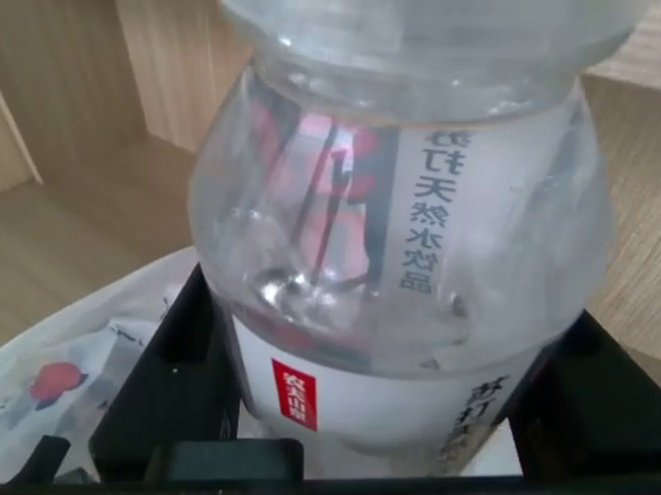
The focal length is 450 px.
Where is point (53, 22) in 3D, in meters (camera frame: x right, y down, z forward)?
(-0.260, -0.211, 0.407)

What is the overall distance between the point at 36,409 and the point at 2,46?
331 millimetres

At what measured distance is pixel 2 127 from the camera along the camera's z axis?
16.37 inches

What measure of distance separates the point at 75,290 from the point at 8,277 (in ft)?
0.197

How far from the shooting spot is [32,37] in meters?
0.400

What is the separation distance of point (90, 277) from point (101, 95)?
0.759 ft

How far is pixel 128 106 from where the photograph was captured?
1.627 ft

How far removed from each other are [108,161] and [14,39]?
5.15 inches

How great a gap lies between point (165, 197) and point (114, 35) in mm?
190

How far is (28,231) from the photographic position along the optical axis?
0.381 meters

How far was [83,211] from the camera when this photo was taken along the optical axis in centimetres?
40.2

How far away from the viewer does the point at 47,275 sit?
0.344 meters

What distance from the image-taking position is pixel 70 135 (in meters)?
0.462

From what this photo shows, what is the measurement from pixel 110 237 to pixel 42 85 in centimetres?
17.9

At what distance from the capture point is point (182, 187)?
16.98 inches

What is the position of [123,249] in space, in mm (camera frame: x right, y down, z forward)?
(-173, 1, 367)

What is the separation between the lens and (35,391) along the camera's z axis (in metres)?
0.244

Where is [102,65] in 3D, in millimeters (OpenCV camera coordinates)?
(-239, -191, 458)
